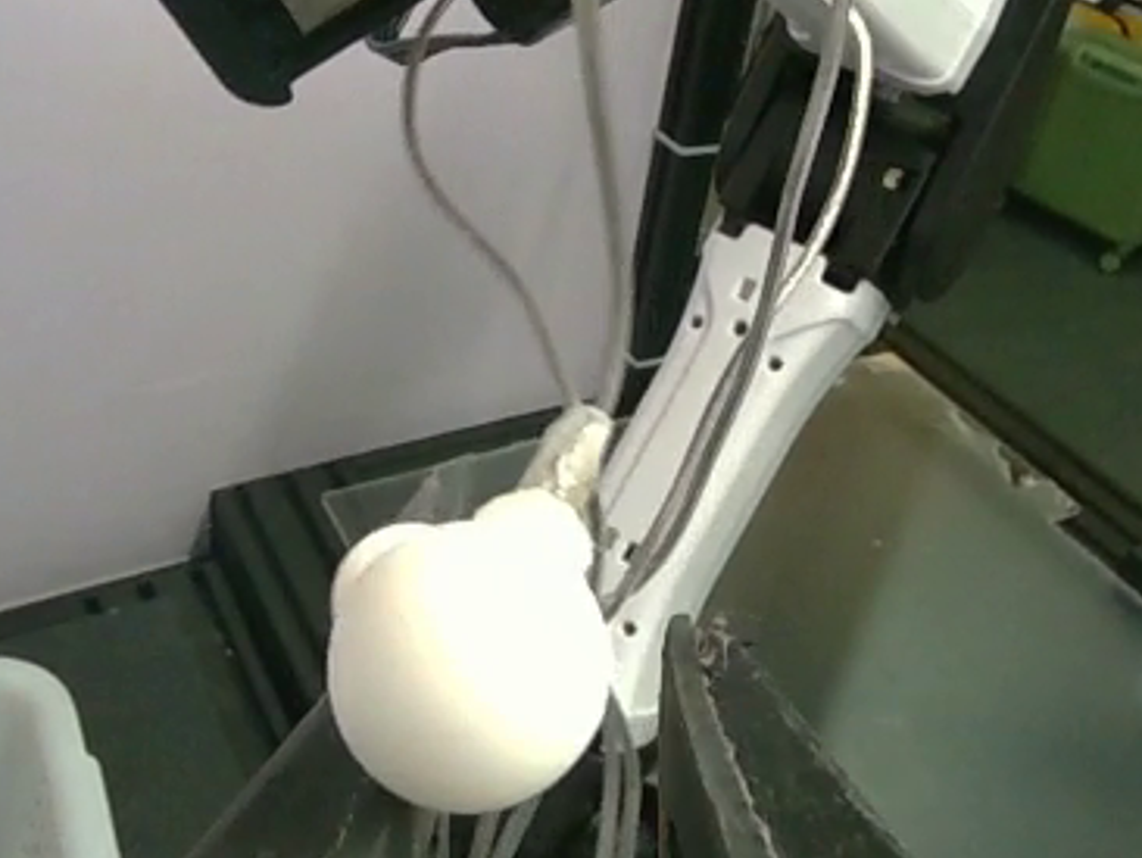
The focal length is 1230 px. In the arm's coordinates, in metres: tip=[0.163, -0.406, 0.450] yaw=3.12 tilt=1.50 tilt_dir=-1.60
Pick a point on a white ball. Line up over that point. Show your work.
White ball: at (469, 647)
Where the gripper would land: (562, 698)
Error right in the picture ≈ -0.007 m
Error up in the picture ≈ -0.015 m, after correcting for the viewing angle (in raw pixels, the point is above the landing spot)
Picture right, in the arm's axes = (cos(yaw), sin(yaw)) = (cos(3.12), sin(3.12)) = (-1.000, 0.022)
Picture up, in the arm's axes = (-sin(yaw), cos(yaw)) = (-0.022, -1.000)
Move = error right · picture right + error up · picture up = -0.007 · (-1.000, 0.022) + (-0.015) · (-0.022, -1.000) = (0.007, 0.015) m
Target = tip + move = (0.163, -0.406) + (0.007, 0.015) = (0.170, -0.391) m
Distance to move = √(0.007² + 0.015²) = 0.017 m
Lined up to begin with (within 0.02 m)? 0.017 < 0.02, so yes
